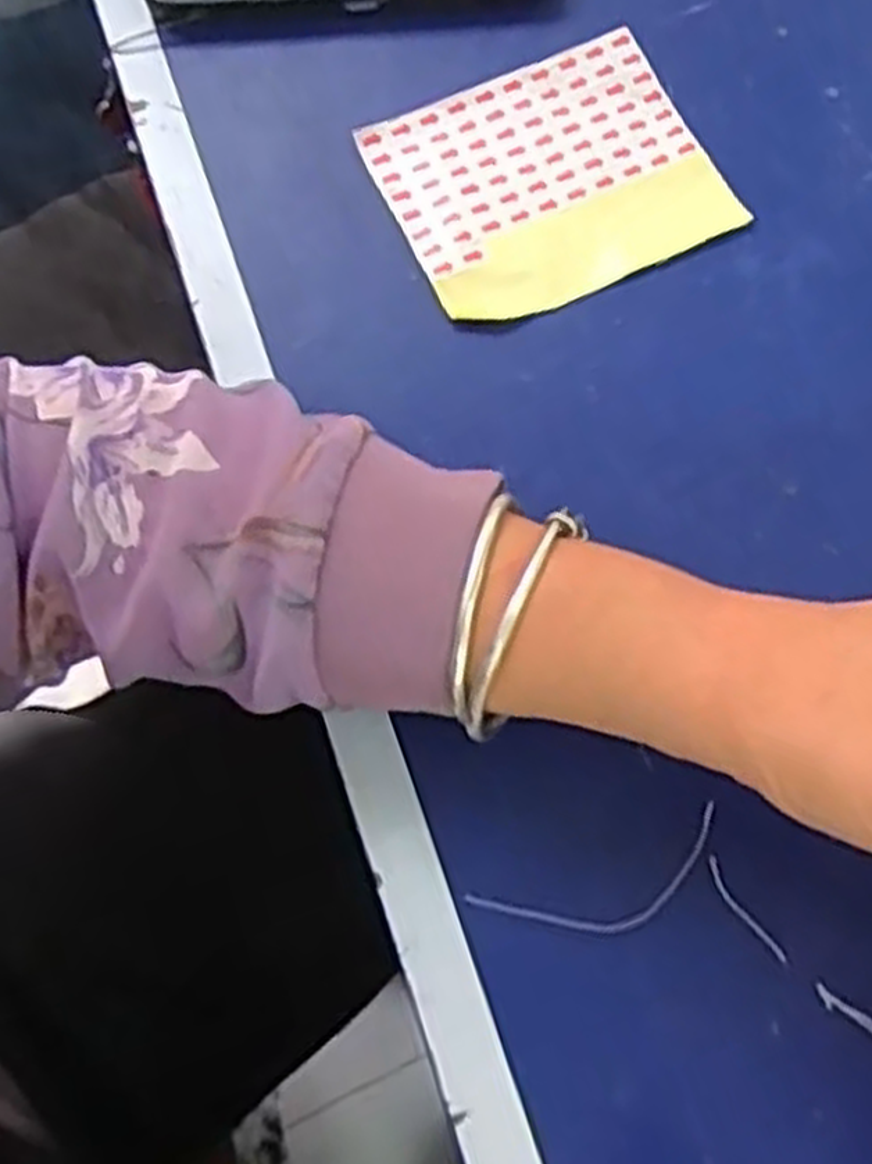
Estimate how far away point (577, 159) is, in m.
0.421
